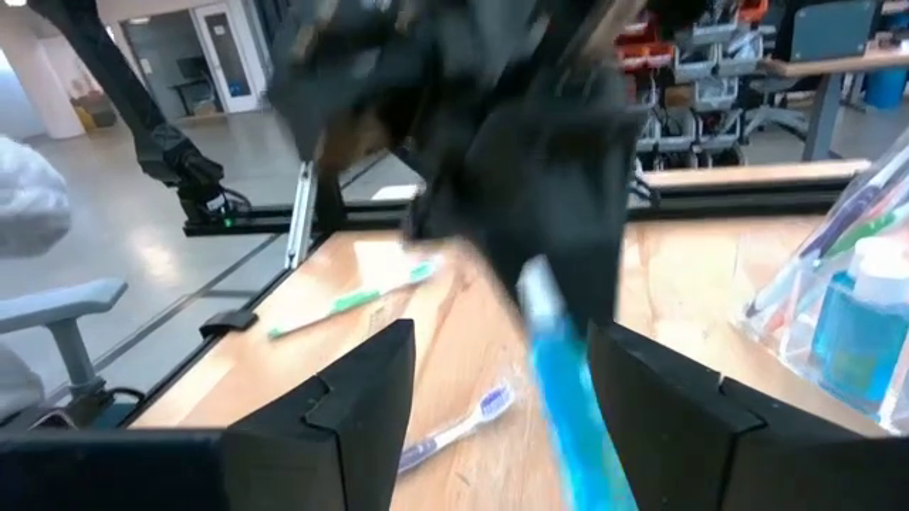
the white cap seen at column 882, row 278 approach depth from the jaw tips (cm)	14.0
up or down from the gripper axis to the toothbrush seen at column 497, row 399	down
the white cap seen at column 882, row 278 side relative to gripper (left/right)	right
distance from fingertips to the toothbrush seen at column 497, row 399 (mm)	236
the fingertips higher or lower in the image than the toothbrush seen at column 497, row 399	higher
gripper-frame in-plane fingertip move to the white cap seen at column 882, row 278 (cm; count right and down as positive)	(22.9, 4.6)
